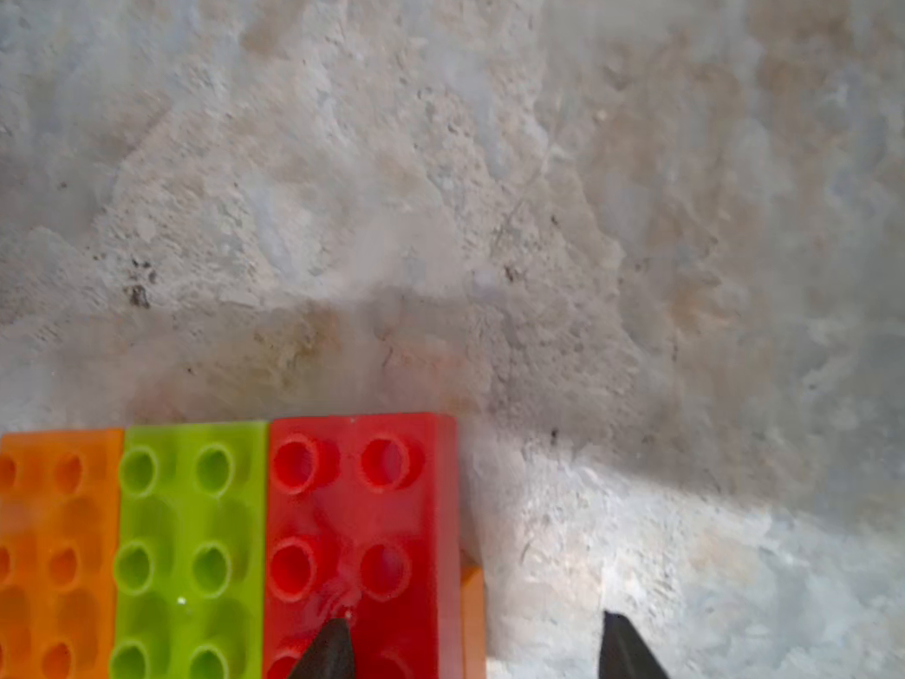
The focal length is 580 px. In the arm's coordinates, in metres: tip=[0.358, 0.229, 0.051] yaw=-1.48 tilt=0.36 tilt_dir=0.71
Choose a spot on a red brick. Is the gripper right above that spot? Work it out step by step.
Red brick: at (362, 534)
Spot straight below the gripper: (509, 519)
Gap right in the image ≈ -0.021 m
Gap up in the image ≈ 0.013 m (as if seen from straight overhead; perspective puts the point's pixel below the landing spot)
Image right, in the arm's axes = (cos(yaw), sin(yaw)) = (cos(-1.48), sin(-1.48)) = (0.091, -0.996)
Image up, in the arm's axes = (-sin(yaw), cos(yaw)) = (0.996, 0.091)
Move = gap right * image right + gap up * image up = -0.021 * (0.091, -0.996) + 0.013 * (0.996, 0.091) = (0.011, 0.022) m
Target = tip + move = (0.358, 0.229) + (0.011, 0.022) = (0.369, 0.251) m
Length of the move = sqrt(0.011^2 + 0.022^2) = 0.025 m
Lined up (within 0.02 m)? 0.025 >= 0.02, so no
